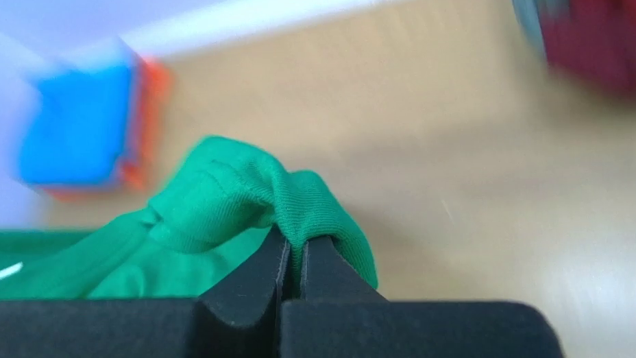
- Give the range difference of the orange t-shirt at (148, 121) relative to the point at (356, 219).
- The gap is 187 mm.
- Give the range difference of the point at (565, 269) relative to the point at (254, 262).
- The gap is 326 mm.
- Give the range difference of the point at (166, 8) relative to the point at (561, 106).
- The gap is 217 mm.
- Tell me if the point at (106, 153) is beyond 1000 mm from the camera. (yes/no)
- no
